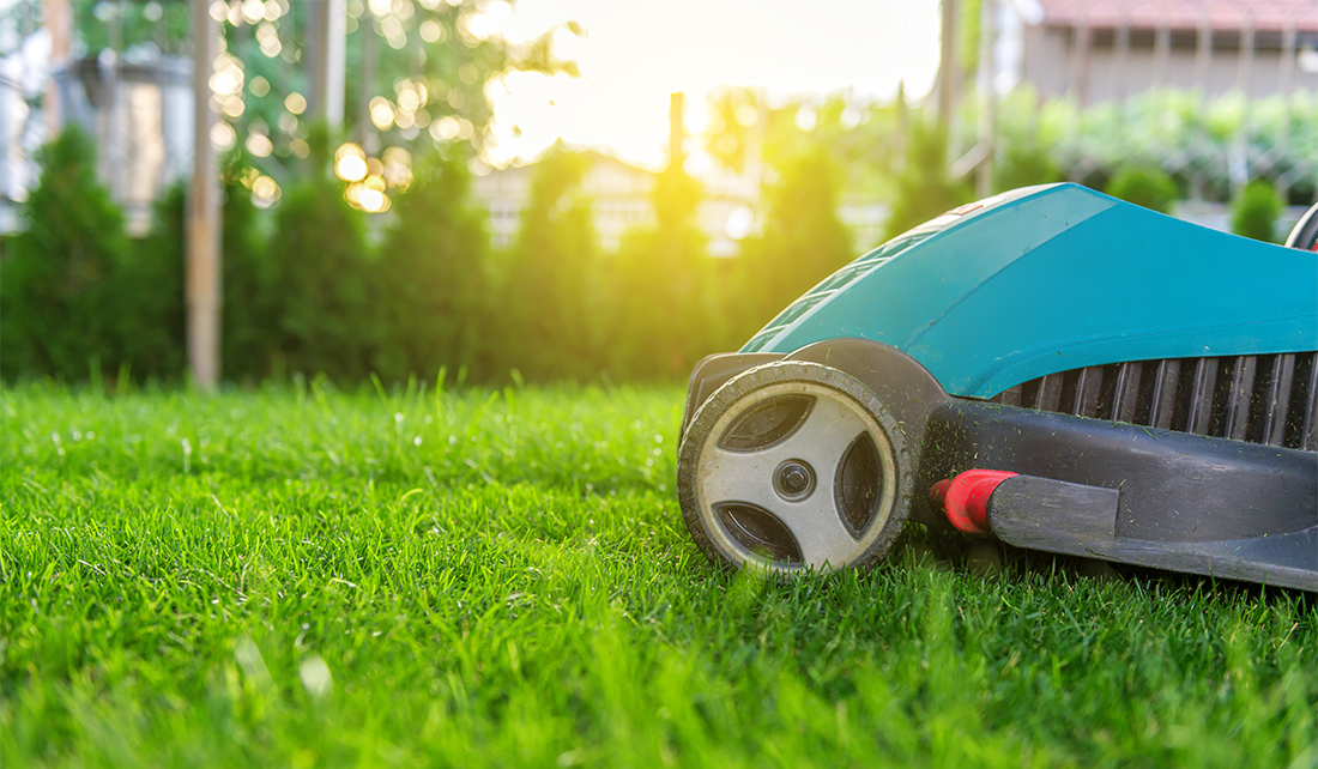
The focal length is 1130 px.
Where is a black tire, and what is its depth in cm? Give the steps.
Position in the image: (783, 479)
Edge pixels: (677, 464), (912, 479)
Apparent size = √((912 − 677)² + (479 − 464)²) = 235 px
True size ≈ 16.1 cm
Depth = focal length × true size ÷ apparent size = 1130 × 16.1 ÷ 235 = 77.4 cm
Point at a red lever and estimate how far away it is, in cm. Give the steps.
Position in the image: (969, 498)
Edge pixels: (948, 514), (1007, 471)
Apparent size = √((1007 − 948)² + (514 − 471)²) = 73 px
True size ≈ 5.0 cm
Depth = focal length × true size ÷ apparent size = 1130 × 5.0 ÷ 73 = 77.4 cm
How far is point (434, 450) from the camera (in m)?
1.096
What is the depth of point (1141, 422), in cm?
78.9
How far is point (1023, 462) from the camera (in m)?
0.769
